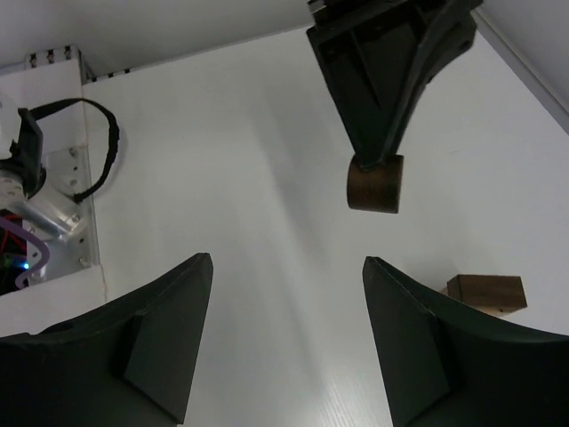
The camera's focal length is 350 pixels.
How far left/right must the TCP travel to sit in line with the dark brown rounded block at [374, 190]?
right by 5.1 centimeters
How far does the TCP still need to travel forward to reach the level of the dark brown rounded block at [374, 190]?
5.9 centimeters
